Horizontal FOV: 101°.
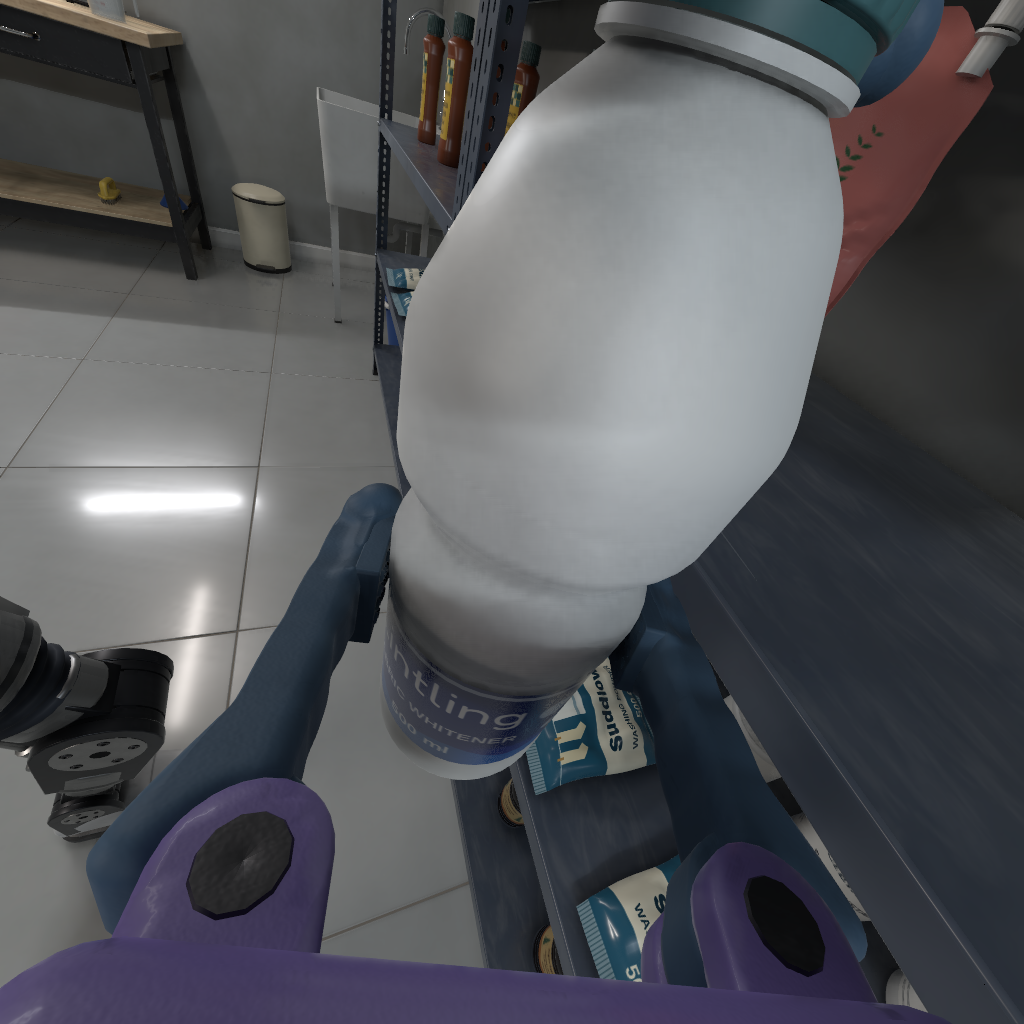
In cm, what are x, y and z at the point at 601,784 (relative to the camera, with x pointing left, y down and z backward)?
(-10.5, 32.0, -49.6)

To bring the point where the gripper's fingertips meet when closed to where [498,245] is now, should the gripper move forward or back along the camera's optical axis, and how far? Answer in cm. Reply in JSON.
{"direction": "back", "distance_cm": 8.6}

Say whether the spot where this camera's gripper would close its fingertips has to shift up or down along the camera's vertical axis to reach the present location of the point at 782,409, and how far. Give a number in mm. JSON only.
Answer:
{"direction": "up", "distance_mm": 27}

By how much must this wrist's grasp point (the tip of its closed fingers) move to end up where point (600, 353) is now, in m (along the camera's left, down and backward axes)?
(-0.011, -0.031, 0.089)

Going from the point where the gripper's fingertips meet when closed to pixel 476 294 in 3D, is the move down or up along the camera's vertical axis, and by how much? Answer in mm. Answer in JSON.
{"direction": "up", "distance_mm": 40}

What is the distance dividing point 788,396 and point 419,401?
49mm

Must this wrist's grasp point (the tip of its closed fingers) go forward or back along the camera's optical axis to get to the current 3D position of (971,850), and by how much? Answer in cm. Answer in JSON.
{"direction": "forward", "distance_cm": 2.1}

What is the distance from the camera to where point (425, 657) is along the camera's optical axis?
9.9 cm

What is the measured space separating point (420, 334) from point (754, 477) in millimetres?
50

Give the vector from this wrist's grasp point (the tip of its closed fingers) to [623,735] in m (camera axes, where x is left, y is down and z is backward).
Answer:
(-0.136, 0.254, -0.371)

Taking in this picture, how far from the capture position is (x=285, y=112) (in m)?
2.213

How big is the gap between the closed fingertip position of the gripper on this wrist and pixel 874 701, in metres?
0.192

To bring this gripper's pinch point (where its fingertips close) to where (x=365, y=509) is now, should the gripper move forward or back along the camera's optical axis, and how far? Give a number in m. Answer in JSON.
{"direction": "back", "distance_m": 0.021}

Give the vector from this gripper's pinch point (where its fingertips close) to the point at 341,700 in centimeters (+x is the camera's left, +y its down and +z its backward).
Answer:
(38.8, 41.7, -82.9)

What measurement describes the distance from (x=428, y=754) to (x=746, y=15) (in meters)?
0.166

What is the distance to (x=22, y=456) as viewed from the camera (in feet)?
3.934

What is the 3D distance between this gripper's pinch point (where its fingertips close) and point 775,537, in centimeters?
21.2

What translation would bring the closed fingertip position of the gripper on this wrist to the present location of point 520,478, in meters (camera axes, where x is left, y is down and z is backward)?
(-0.003, -0.018, 0.081)

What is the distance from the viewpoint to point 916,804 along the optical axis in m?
0.163

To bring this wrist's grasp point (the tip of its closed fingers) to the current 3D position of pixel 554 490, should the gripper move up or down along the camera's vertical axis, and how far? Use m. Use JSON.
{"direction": "up", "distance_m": 0.017}
